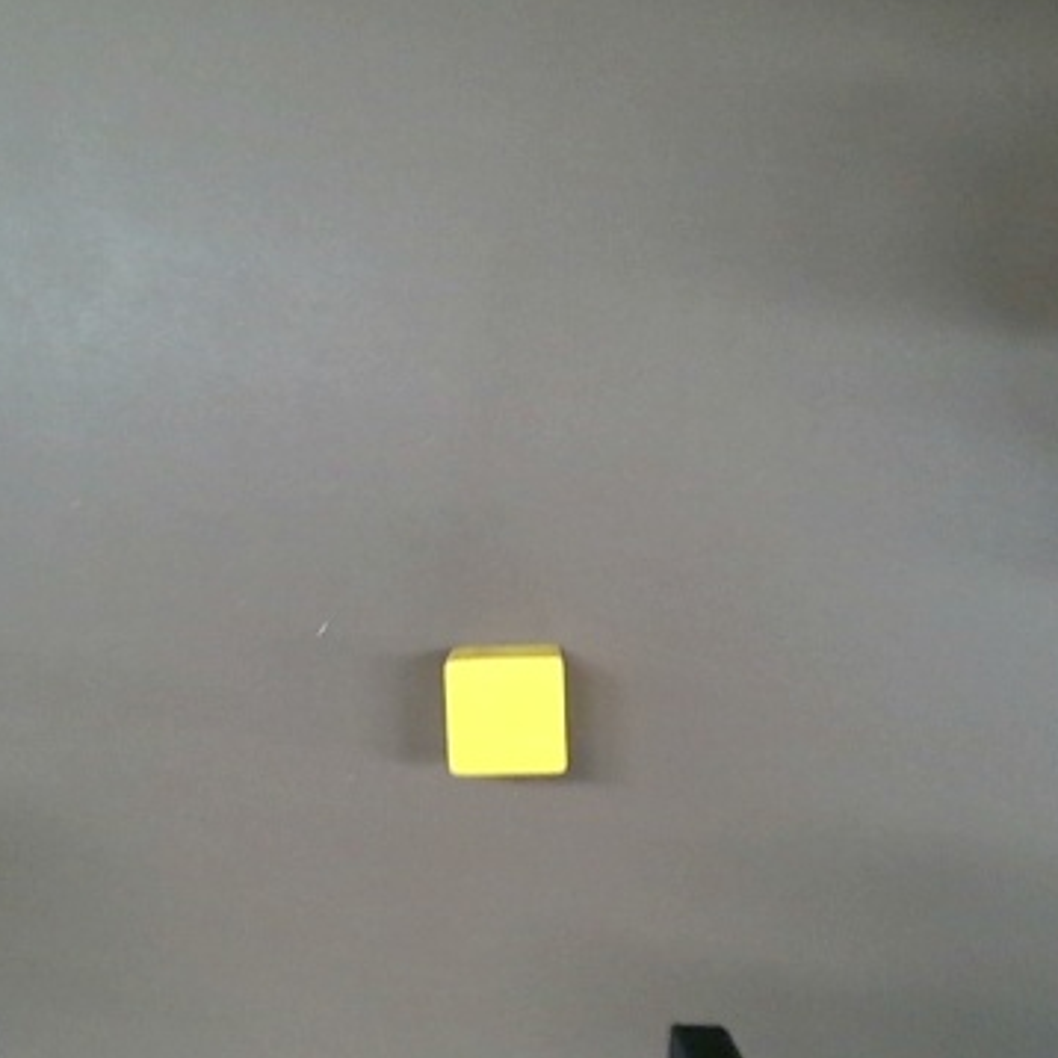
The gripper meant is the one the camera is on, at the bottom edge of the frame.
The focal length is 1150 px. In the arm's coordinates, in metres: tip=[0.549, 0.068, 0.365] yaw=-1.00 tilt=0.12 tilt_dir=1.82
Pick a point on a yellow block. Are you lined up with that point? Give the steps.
Yellow block: pixel (506, 693)
Where the gripper would land: (470, 718)
Offset right in the image ~ 0.015 m
Offset up in the image ~ 0.011 m
Image right, in the arm's axes = (cos(yaw), sin(yaw)) = (cos(-1.00), sin(-1.00)) = (0.540, -0.841)
Image up, in the arm's axes = (-sin(yaw), cos(yaw)) = (0.841, 0.540)
Move = offset right * image right + offset up * image up = 0.015 * (0.540, -0.841) + 0.011 * (0.841, 0.540) = (0.017, -0.007) m
Goal = tip + move = (0.549, 0.068) + (0.017, -0.007) = (0.566, 0.061) m
Distance to move = sqrt(0.017**2 + (-0.007)**2) = 0.018 m
Lined up (within 0.02 m)? 0.018 < 0.02, so yes
